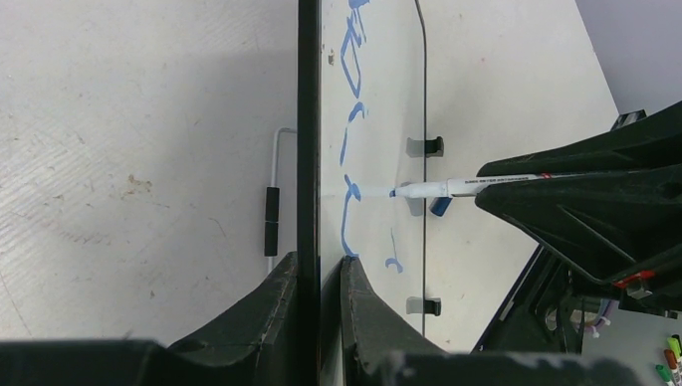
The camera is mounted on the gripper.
measured depth of the point at 353,167: 6.2 inches
camera-to-point at 59,211 distance: 10.2 inches
camera range to the point at 137,165: 11.2 inches
nearer of the point at 570,184 and the point at 256,377: the point at 256,377
straight-line distance the point at 92,53 to the point at 59,211: 4.0 inches
the point at 92,53 depth from viewpoint: 10.7 inches
